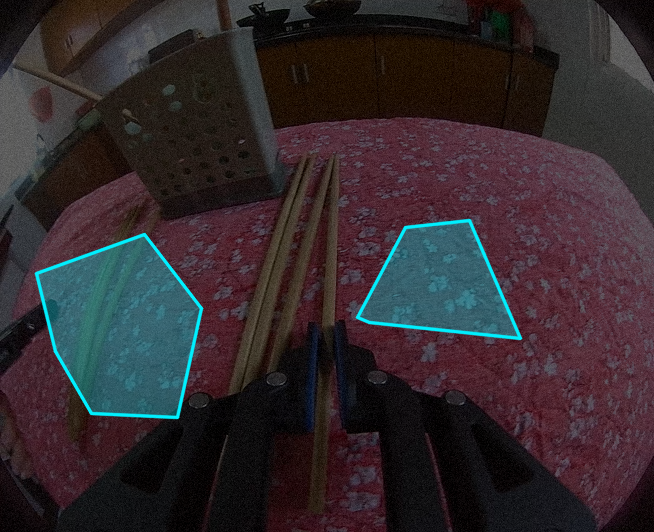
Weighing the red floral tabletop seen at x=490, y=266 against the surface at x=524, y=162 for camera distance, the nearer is the red floral tabletop seen at x=490, y=266.
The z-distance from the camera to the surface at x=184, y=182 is 18.4cm.
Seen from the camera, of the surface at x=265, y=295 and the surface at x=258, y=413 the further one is the surface at x=265, y=295.
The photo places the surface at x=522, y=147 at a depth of 23.1cm.
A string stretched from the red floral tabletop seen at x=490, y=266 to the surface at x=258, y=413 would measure 15.2cm.
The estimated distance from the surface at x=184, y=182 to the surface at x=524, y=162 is 36.3cm.
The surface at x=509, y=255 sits 14.1cm from the camera.
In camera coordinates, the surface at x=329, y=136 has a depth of 26.0cm.
